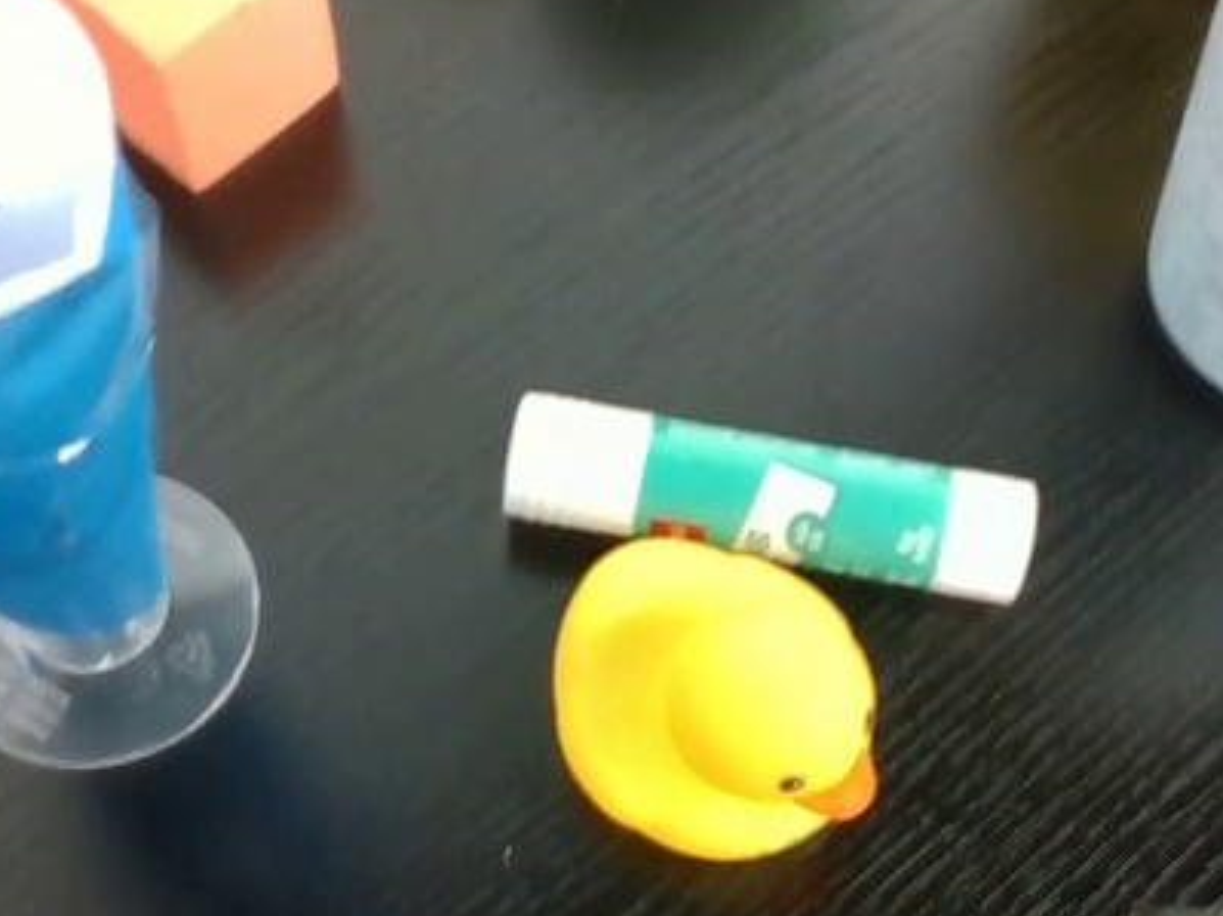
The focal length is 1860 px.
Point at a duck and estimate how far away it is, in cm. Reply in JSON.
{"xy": [715, 687], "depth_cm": 25.8}
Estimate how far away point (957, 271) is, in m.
0.34
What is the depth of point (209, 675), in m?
0.30
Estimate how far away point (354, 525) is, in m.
0.31
